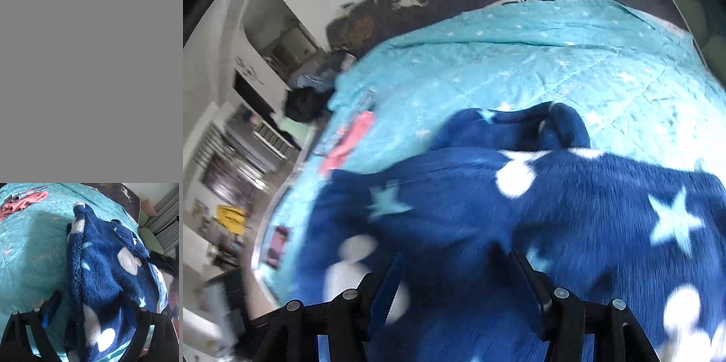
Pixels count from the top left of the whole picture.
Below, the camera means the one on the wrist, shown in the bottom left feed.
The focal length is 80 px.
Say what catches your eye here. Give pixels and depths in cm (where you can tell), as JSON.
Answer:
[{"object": "pink cloth", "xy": [19, 205]}, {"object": "blue fleece garment", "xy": [107, 268], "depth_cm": 10.7}]

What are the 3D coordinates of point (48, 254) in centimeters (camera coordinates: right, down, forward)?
(-6.7, -2.9, 12.3)

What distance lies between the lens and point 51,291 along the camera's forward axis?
0.103 meters

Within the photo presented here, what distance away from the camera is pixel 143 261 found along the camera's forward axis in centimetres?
17.1

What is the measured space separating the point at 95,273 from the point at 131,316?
6.2 cm

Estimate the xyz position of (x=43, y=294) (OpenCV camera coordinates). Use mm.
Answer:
(-60, 29, 96)

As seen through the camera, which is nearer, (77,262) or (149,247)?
(77,262)

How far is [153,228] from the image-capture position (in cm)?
106.4

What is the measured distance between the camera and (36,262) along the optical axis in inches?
4.23

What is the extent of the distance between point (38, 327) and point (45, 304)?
31mm

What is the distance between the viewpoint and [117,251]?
0.135 meters

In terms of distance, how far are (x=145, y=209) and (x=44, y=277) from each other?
1676mm

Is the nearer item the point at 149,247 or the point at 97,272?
the point at 97,272

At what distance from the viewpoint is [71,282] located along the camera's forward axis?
0.267 feet

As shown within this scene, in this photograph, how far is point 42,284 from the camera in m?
0.101

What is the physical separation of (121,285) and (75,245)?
81 mm

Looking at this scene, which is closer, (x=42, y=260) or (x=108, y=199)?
(x=42, y=260)

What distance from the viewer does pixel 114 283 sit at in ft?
0.345
